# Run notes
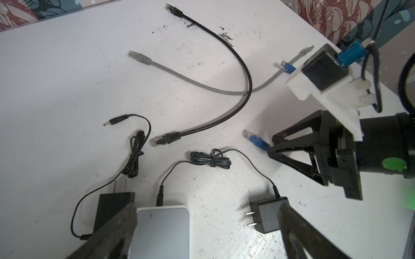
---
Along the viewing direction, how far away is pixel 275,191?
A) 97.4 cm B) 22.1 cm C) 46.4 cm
B
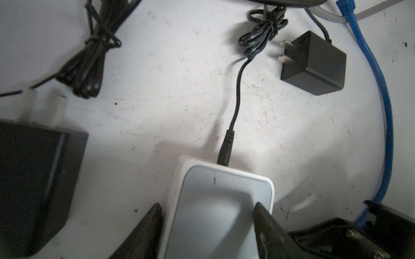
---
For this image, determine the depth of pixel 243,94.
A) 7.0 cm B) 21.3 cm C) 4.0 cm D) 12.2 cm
D
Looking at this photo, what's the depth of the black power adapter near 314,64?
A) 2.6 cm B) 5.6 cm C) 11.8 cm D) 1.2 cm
C
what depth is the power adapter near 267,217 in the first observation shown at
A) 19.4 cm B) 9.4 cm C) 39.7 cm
A
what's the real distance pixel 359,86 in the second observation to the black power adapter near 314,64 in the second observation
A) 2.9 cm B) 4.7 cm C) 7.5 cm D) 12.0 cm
D
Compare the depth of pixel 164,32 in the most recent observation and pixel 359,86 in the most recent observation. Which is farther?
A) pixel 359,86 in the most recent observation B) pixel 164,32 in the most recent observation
A
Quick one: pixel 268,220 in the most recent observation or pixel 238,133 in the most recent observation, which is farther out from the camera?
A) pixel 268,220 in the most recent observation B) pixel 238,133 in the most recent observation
B
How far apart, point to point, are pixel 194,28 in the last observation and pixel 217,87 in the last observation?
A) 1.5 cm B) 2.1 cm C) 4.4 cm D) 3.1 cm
C
